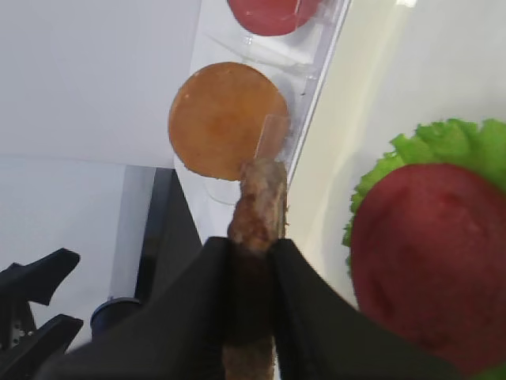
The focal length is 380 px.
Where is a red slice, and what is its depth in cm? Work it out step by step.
Pixel: (266, 17)
Endpoints: (236, 18), (310, 18)
Apparent size = 310 − 236 = 74 px
True size ≈ 5.6 cm
Depth = focal length × true size / apparent size = 380 × 5.6 / 74 = 28.8 cm
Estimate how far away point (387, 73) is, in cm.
22.0
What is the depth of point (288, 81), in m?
0.33
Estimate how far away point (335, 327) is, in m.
0.07
